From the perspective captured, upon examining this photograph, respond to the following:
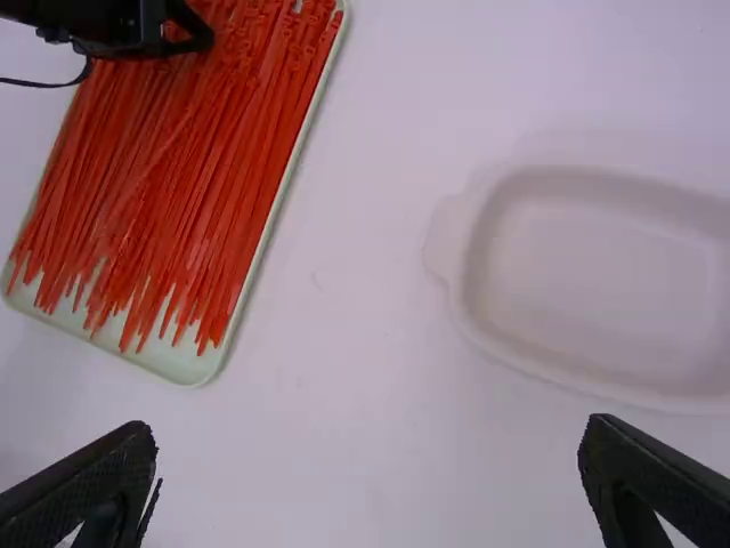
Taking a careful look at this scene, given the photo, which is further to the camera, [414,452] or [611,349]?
[414,452]

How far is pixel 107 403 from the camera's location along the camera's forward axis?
399 mm

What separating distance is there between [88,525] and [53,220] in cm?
45.7

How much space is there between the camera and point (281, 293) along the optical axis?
0.376 meters

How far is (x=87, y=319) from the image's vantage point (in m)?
0.415

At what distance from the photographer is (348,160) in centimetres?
38.1

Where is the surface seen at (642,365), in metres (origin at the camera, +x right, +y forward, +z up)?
(0.187, 0.300, -0.059)

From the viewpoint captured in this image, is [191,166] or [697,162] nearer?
[697,162]

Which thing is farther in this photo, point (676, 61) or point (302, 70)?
point (302, 70)

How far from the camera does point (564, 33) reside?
35.5 cm

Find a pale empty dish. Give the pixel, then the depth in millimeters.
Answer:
(592, 262), 320 millimeters

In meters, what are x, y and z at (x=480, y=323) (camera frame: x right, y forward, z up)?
(0.081, 0.317, -0.031)

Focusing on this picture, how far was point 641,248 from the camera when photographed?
0.313 m

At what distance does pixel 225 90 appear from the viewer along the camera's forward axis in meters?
0.411

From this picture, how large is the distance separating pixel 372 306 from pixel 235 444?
6.28 inches

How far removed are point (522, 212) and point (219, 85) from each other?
11.65 inches

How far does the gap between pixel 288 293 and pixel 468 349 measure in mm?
153

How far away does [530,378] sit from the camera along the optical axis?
1.047 feet
